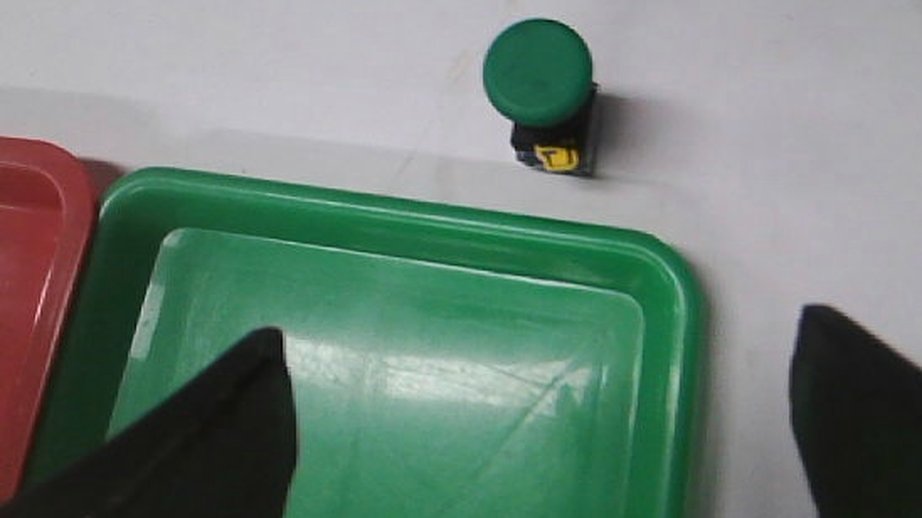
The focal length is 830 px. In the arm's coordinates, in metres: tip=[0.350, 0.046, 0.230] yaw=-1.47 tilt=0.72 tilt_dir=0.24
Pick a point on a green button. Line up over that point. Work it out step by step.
Green button: pixel (535, 71)
Spot straight below the gripper: (622, 429)
Offset right in the picture ~ -0.020 m
Offset up in the picture ~ 0.113 m
Picture right, in the arm's axes = (cos(yaw), sin(yaw)) = (cos(-1.47), sin(-1.47)) = (0.101, -0.995)
Picture up, in the arm's axes = (-sin(yaw), cos(yaw)) = (0.995, 0.101)
Move = offset right * picture right + offset up * picture up = -0.020 * (0.101, -0.995) + 0.113 * (0.995, 0.101) = (0.110, 0.031) m
Goal = tip + move = (0.350, 0.046) + (0.110, 0.031) = (0.460, 0.077) m
Length of the move = sqrt(0.110**2 + 0.031**2) = 0.114 m
Already lined up (within 0.02 m)? 0.114 >= 0.02, so no
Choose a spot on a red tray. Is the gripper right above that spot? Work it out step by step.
Red tray: pixel (46, 190)
Spot straight below the gripper: (622, 429)
Offset right in the picture ~ -0.240 m
Offset up in the picture ~ 0.102 m
Picture right, in the arm's axes = (cos(yaw), sin(yaw)) = (cos(-1.47), sin(-1.47)) = (0.101, -0.995)
Picture up, in the arm's axes = (-sin(yaw), cos(yaw)) = (0.995, 0.101)
Move = offset right * picture right + offset up * picture up = -0.240 * (0.101, -0.995) + 0.102 * (0.995, 0.101) = (0.077, 0.249) m
Goal = tip + move = (0.350, 0.046) + (0.077, 0.249) = (0.427, 0.295) m
Length of the move = sqrt(0.077**2 + 0.249**2) = 0.261 m
Lined up (within 0.02 m)? 0.261 >= 0.02, so no
